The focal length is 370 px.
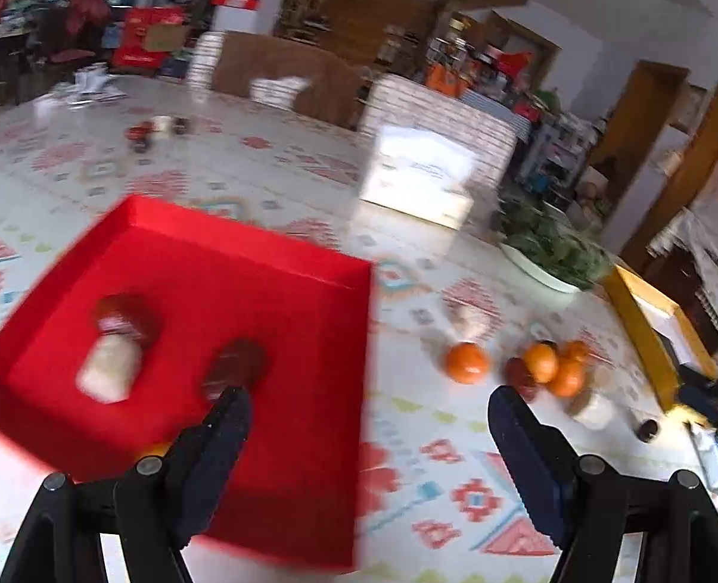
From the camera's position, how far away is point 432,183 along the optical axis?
0.445 metres

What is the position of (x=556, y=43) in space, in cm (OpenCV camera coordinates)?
(249.1, -318.2, 336.8)

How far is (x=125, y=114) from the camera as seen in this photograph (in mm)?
475

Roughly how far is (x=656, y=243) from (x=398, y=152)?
1.886 metres

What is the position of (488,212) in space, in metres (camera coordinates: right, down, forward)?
(0.224, -0.137, 0.595)

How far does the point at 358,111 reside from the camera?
874 millimetres

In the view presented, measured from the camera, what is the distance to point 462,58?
2.405 metres

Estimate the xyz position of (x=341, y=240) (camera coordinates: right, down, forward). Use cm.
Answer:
(-1.9, -5.3, 38.0)

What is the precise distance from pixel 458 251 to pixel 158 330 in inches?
14.02

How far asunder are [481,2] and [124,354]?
16.764ft

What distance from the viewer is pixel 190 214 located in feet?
0.928

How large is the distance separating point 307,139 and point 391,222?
0.257 metres

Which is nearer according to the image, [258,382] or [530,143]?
[258,382]

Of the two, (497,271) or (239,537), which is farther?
(497,271)

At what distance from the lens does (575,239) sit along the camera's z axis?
18.71 inches

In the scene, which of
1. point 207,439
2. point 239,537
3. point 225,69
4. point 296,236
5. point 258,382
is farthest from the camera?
point 225,69

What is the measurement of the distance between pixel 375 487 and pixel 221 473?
0.144 m

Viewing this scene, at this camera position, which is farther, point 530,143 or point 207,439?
point 530,143

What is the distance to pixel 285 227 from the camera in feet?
1.198

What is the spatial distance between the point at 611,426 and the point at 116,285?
47.2 centimetres

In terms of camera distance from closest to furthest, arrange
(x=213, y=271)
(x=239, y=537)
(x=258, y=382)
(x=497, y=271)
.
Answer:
1. (x=239, y=537)
2. (x=258, y=382)
3. (x=213, y=271)
4. (x=497, y=271)

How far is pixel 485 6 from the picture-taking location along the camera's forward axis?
3.354 m

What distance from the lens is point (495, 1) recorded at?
10.777ft
